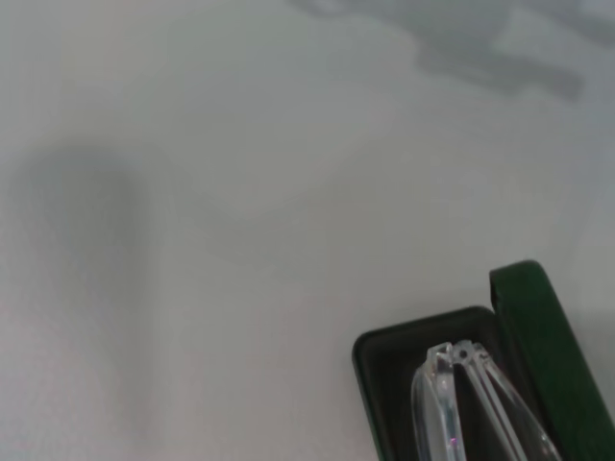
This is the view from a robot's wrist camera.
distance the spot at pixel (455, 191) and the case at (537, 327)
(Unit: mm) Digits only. 116
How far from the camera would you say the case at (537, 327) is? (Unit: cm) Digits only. 19.0
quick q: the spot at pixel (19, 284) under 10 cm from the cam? No.
